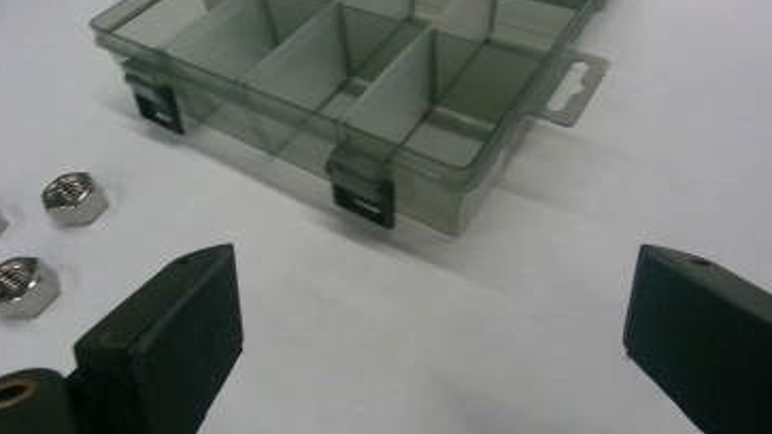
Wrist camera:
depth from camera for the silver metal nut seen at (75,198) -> Approx. 19.2 cm.
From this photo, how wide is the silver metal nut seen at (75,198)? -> Approx. 2.3 cm.
